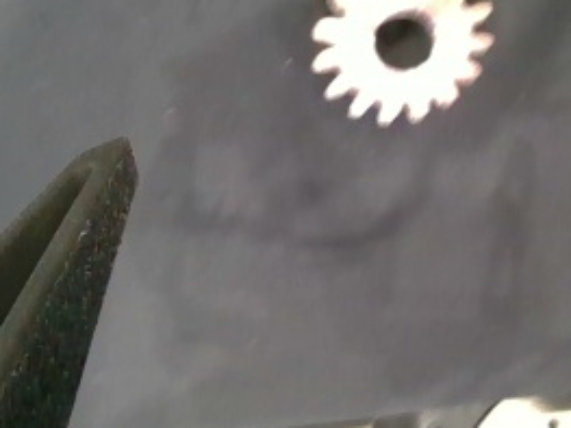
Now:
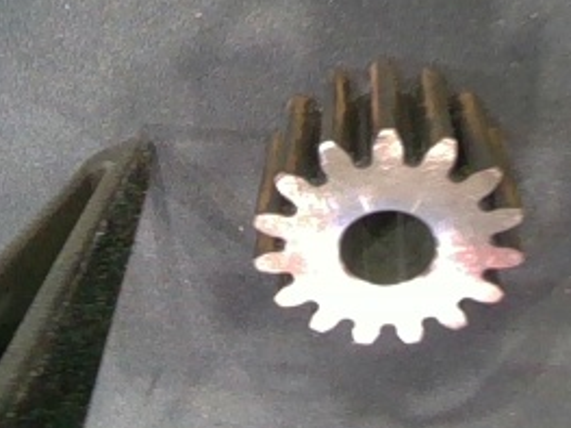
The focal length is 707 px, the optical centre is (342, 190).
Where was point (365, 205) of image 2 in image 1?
[389, 9]
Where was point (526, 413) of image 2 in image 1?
[497, 207]
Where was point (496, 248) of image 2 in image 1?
[474, 37]
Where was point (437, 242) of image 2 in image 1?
[435, 36]
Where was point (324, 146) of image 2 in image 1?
out of view
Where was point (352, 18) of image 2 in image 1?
out of view
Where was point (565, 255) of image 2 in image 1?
[517, 68]
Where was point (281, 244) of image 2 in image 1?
[330, 47]
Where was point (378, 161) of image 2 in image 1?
out of view
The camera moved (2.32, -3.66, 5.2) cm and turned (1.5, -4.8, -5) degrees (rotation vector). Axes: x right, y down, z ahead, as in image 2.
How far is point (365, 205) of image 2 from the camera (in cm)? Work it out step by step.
Match in image 1: (389, 9)
Lens distortion: small
Without the rotation = (389, 9) rotated by (-1.5, 4.8, 5) degrees = (463, 34)
Parallax in y = 34 - 205 = -171 px
Pixels from centre = 34 - 190 = -156 px
Depth = (focal length * move down - pixels from centre * move ahead) / parallax = (707 * (-3.66) - (-156) * 5.2) / (-171) = (-2587.62 - (-811.2)) / (-171) = -1776.42 / (-171) = 10.4 cm
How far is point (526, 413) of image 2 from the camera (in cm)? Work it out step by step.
Match in image 1: (497, 207)
Lens distortion: small
Without the rotation = (497, 207) rotated by (-1.5, 4.8, 5) degrees = (558, 242)
Parallax in y = 242 - 413 = -171 px
Pixels from centre = 242 - 190 = 52 px
Depth = (focal length * move down - pixels from centre * move ahead) / parallax = (707 * (-3.66) - 52 * 5.2) / (-171) = (-2587.62 - 270.4) / (-171) = -2858.02 / (-171) = 16.7 cm
